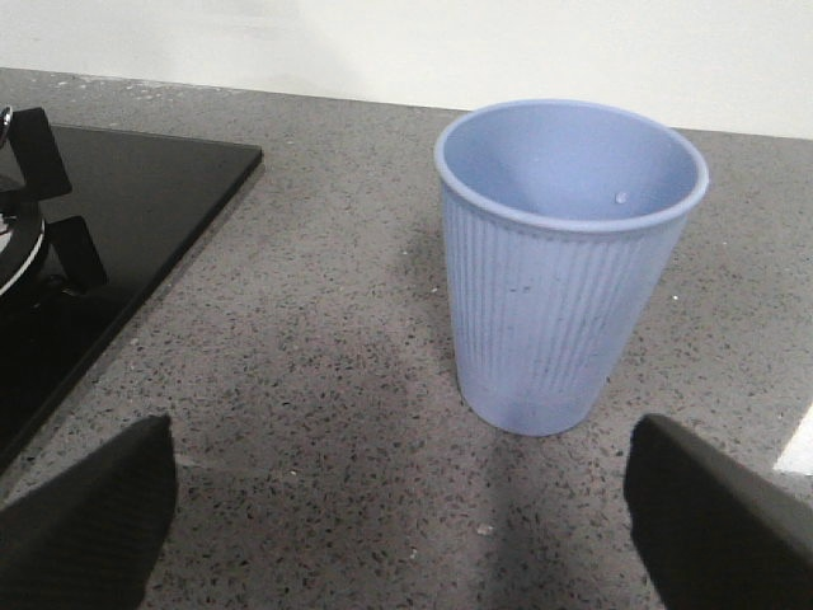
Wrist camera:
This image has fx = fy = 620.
**Question:** Any idea how wide the pale blue ribbed cup is?
(a) 0.069 metres
(b) 0.033 metres
(c) 0.047 metres
**Answer:** a

**Question:** What is the real-world size of the pale blue ribbed cup at its longest?
(a) 0.077 metres
(b) 0.171 metres
(c) 0.115 metres
**Answer:** c

